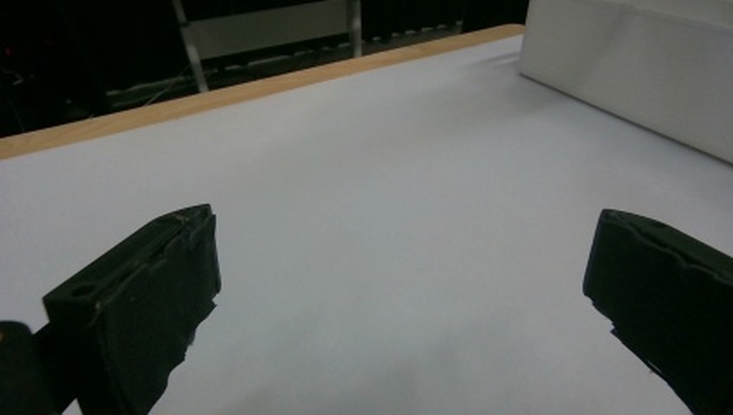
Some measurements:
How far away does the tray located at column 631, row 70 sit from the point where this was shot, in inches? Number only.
13.1

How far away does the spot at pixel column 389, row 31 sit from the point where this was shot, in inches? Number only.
96.4

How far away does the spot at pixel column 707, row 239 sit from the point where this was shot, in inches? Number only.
9.5

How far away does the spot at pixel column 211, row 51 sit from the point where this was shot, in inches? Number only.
61.8

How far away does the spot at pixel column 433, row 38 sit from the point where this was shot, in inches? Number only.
98.8

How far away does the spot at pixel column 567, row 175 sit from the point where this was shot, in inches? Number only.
11.6

